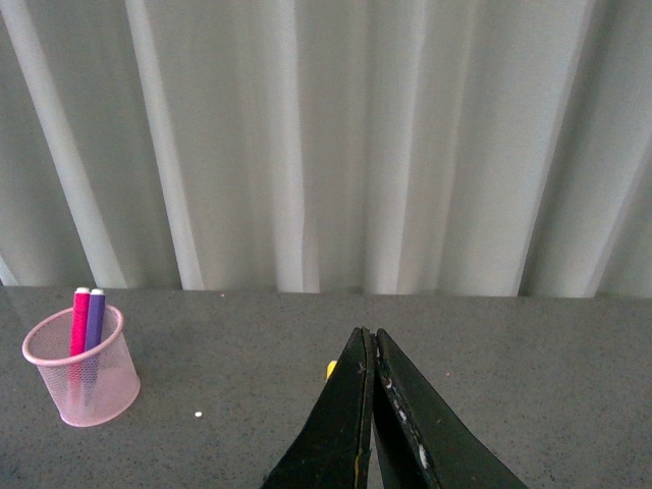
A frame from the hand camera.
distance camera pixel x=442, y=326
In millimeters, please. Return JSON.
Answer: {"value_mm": 569}
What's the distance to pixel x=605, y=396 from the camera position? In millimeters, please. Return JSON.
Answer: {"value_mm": 455}
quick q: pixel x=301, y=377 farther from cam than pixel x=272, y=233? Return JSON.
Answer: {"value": false}
